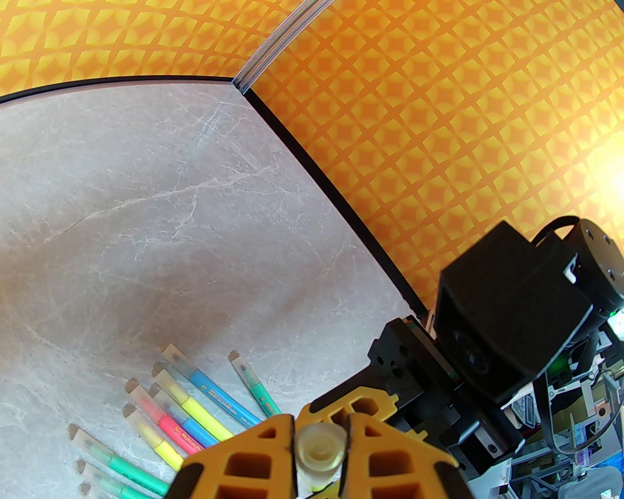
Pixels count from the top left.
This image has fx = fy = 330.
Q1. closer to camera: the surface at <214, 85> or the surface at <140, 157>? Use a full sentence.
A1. Between the surface at <140, 157> and the surface at <214, 85>, the nearer to the camera turns out to be the surface at <140, 157>.

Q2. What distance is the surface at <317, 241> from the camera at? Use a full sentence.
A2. The distance from the camera to the surface at <317, 241> is 21.9 in.

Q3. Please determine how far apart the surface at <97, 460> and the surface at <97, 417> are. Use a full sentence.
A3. A string stretched from the surface at <97, 460> to the surface at <97, 417> would measure 1.6 in.

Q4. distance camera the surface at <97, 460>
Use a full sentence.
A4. In camera coordinates, the surface at <97, 460> has a depth of 7.1 in.

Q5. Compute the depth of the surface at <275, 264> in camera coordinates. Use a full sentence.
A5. The surface at <275, 264> appears at a camera distance of 18.1 in.

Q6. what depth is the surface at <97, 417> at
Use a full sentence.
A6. In this image, the depth of the surface at <97, 417> is roughly 8.0 in.

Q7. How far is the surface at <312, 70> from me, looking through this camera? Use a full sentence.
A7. The surface at <312, 70> appears at a camera distance of 25.2 in.

